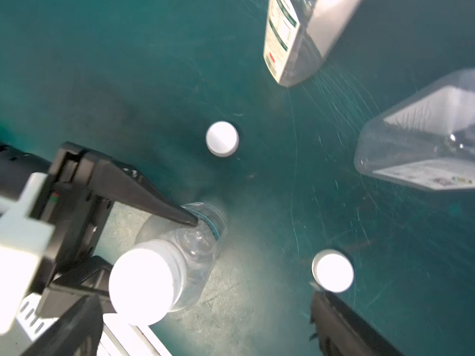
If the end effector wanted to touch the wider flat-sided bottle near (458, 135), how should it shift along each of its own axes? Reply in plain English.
6.6 in to the right, 1.4 in up and 3.6 in forward in the hand's frame.
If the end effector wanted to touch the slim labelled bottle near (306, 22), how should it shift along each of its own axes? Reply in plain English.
3.2 in to the right, 3.9 in up and 6.5 in forward in the hand's frame.
